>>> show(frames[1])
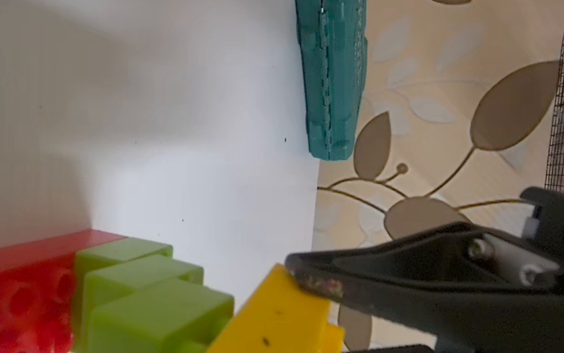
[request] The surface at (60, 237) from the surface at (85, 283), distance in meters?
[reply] 0.041m
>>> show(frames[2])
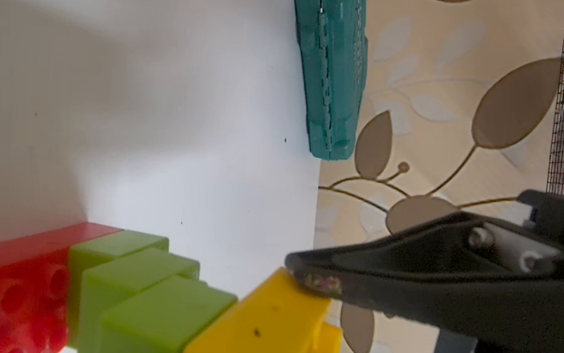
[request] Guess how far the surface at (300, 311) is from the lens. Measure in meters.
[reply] 0.108m
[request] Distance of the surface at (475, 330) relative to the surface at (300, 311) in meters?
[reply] 0.047m
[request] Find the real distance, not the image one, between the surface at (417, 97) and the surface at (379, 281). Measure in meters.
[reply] 0.651m
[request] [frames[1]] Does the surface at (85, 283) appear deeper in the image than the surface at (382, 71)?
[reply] no
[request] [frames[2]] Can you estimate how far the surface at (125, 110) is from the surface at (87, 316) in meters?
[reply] 0.099m
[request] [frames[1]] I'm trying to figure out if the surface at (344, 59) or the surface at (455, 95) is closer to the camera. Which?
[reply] the surface at (344, 59)
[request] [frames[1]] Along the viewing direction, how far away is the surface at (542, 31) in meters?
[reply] 0.688m
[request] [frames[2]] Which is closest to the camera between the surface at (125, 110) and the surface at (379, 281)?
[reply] the surface at (379, 281)
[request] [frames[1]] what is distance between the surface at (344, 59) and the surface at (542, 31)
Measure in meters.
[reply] 0.384m
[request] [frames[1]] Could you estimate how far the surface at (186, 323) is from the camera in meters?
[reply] 0.085m
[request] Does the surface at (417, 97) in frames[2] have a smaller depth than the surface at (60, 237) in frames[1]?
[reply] no
